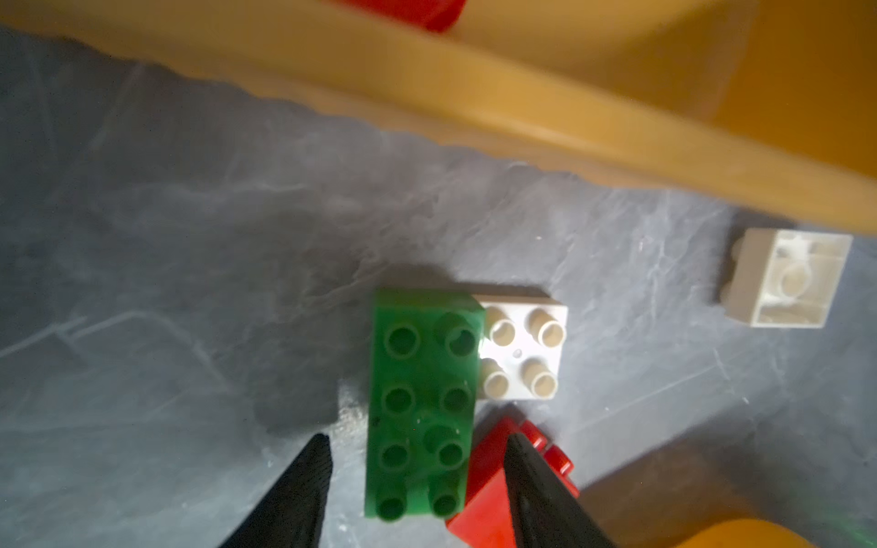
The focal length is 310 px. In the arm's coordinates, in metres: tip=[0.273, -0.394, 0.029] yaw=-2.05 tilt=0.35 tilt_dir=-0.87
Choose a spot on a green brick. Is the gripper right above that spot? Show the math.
Green brick: at (427, 324)
Where the gripper would land: (422, 452)
Offset right in the picture: about 0.001 m
Offset up in the picture: about 0.040 m
Picture right, in the arm's axes = (cos(yaw), sin(yaw)) = (cos(-2.05), sin(-2.05)) = (-0.461, -0.887)
Picture up, in the arm's axes = (-sin(yaw), cos(yaw)) = (0.887, -0.461)
Move = offset right * picture right + offset up * picture up = 0.001 * (-0.461, -0.887) + 0.040 * (0.887, -0.461) = (0.035, -0.019) m
New position = tip + move = (0.273, -0.394) + (0.035, -0.019) = (0.308, -0.413) m
Distance to move = sqrt(0.035^2 + (-0.019)^2) = 0.040 m
Lined up (within 0.02 m)? 0.040 >= 0.02, so no
